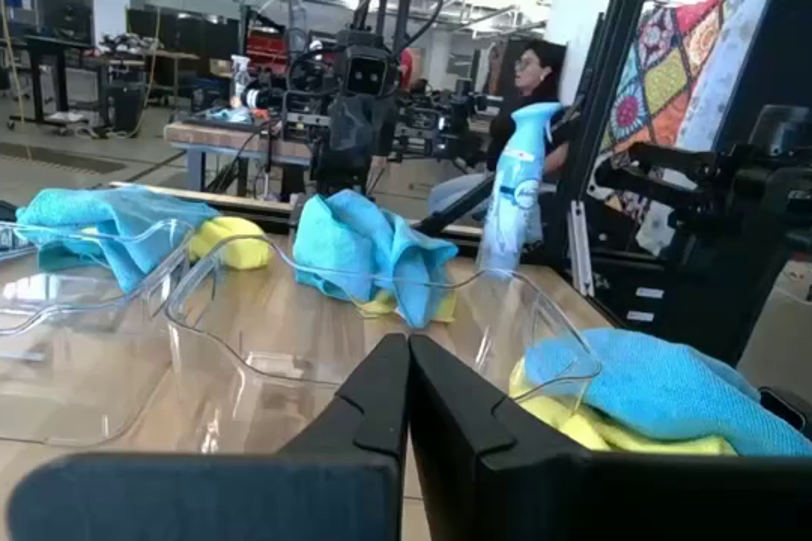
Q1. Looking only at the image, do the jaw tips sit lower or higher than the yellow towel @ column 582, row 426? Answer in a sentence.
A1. In the image, the jaw tips appear higher than the yellow towel @ column 582, row 426.

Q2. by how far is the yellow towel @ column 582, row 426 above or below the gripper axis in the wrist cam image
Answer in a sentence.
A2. Moving 5.8 in down aligns it.

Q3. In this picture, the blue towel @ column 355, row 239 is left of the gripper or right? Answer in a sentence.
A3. That's left.

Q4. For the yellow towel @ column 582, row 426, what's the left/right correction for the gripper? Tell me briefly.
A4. Maybe 5.2 in to the right.

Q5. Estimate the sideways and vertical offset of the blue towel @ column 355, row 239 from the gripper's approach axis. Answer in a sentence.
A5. Move 1.0 in to the left and 3.6 in down.

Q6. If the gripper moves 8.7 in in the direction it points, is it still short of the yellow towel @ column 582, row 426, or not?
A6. No.

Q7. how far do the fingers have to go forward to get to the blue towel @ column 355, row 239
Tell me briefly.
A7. 16.6 in in the pointing direction.

